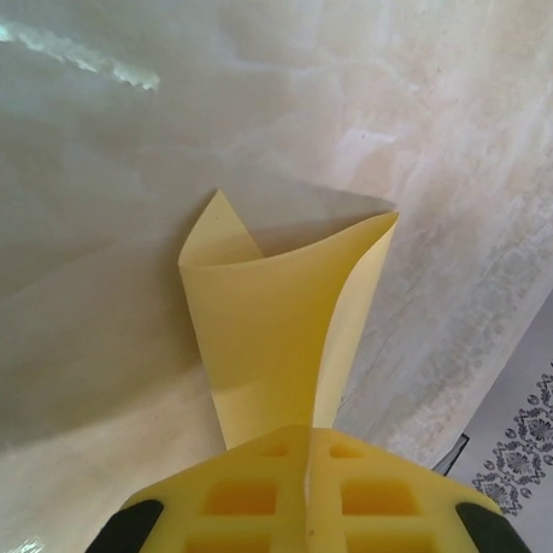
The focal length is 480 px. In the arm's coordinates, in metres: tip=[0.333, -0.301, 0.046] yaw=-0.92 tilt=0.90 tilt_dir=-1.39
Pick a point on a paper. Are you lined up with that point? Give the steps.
Paper: at (280, 321)
Going straight down, the gripper lands at: (244, 393)
Error right in the picture ≈ 0.012 m
Error up in the picture ≈ 0.014 m
Picture right, in the arm's axes = (cos(yaw), sin(yaw)) = (cos(-0.92), sin(-0.92)) = (0.606, -0.796)
Picture up, in the arm's axes = (-sin(yaw), cos(yaw)) = (0.796, 0.606)
Move = error right · picture right + error up · picture up = 0.012 · (0.606, -0.796) + 0.014 · (0.796, 0.606) = (0.018, -0.001) m
Target = tip + move = (0.333, -0.301) + (0.018, -0.001) = (0.351, -0.302) m
Length of the move = √(0.018² + (-0.001)²) = 0.018 m
Lined up (within 0.02 m)? 0.018 < 0.02, so yes
